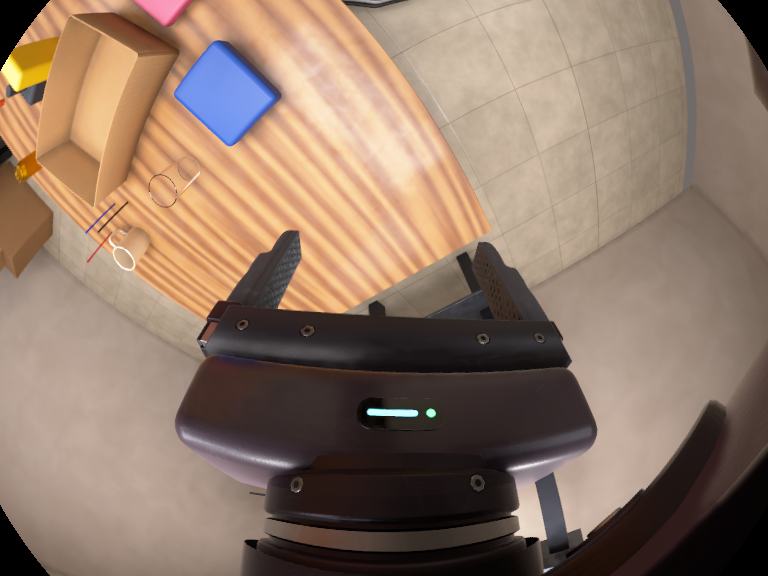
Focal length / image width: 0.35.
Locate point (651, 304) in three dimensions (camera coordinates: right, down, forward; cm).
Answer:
(192.7, 11.9, 121.8)

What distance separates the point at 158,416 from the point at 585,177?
3.847 m

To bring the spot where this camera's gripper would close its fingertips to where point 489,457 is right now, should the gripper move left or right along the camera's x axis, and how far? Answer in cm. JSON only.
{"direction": "right", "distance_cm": 1.9}

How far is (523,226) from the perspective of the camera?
1.514 meters

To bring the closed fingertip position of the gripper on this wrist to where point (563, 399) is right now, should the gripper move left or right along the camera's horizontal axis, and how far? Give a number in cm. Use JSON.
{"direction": "right", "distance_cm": 4.4}

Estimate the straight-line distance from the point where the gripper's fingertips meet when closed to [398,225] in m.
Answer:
0.451

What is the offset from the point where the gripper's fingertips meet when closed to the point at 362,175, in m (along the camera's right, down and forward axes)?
(-0.046, -0.201, 0.338)

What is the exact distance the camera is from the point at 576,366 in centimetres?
142.4

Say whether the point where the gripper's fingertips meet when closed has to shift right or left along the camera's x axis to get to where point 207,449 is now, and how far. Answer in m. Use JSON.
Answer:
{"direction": "left", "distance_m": 0.043}

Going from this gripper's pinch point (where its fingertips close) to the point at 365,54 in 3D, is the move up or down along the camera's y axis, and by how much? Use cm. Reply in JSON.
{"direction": "up", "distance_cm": 37.0}

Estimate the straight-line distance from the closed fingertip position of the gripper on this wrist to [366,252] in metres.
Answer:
0.488

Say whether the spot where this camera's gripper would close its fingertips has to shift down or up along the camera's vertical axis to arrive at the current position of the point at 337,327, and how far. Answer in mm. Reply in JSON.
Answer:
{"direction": "down", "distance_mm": 36}

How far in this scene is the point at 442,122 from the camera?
1043mm

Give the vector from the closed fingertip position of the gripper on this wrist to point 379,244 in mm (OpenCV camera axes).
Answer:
(-14, -80, 468)

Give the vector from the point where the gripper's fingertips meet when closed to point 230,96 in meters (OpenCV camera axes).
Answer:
(-0.253, -0.287, 0.140)

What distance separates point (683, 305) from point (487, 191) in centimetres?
173.2

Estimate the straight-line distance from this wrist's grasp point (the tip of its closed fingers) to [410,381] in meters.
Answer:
0.112

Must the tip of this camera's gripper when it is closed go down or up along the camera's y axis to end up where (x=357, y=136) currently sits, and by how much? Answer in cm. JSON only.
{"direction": "up", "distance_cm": 25.8}

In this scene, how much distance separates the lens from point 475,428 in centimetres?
5.0

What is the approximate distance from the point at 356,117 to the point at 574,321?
1.945m
